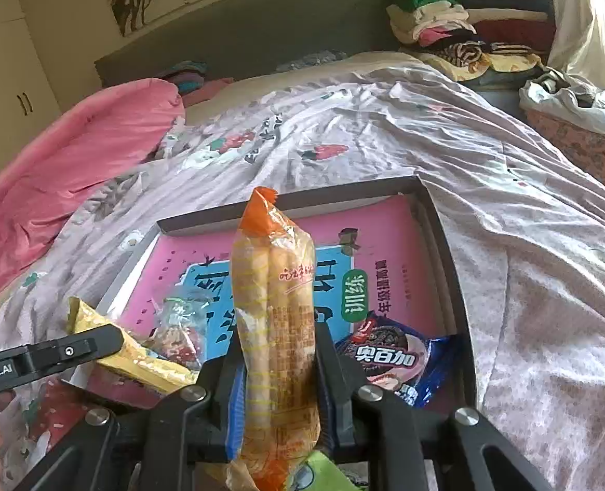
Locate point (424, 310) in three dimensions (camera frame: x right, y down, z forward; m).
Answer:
(0.084, 0.044, 0.204)

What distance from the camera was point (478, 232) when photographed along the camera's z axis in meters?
0.243

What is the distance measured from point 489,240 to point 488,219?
25 mm

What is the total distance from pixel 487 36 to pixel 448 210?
4.859 ft

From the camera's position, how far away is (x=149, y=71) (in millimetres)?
1853

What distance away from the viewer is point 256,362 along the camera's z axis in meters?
0.092

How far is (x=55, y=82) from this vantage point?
1.914 meters

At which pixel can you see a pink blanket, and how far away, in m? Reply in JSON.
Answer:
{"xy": [79, 157], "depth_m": 0.652}

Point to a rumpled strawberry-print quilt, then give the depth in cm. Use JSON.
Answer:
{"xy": [547, 251], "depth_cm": 19.1}

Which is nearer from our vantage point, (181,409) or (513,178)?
(181,409)

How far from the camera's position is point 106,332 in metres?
0.164

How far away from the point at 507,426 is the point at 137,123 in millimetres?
1009

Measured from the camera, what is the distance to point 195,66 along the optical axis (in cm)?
173.5

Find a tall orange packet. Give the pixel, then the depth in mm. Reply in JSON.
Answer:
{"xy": [277, 303], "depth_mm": 95}

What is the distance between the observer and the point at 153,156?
32.36 inches

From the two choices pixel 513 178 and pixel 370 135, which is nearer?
pixel 513 178

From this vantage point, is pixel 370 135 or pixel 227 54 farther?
pixel 227 54

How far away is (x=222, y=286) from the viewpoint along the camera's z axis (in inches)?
10.99

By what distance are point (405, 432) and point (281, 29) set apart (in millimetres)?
2119

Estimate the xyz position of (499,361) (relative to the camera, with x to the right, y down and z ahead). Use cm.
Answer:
(12.9, 7.4, 16.8)
